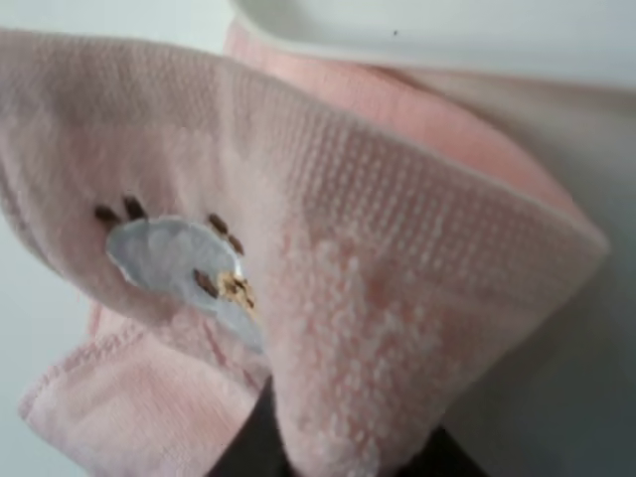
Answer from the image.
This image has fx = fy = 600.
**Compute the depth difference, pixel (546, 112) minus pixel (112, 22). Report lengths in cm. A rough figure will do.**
-9cm

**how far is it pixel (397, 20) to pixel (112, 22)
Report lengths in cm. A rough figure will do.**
11cm

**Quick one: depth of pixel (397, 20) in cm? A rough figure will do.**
13cm

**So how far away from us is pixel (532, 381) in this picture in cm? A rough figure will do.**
12cm

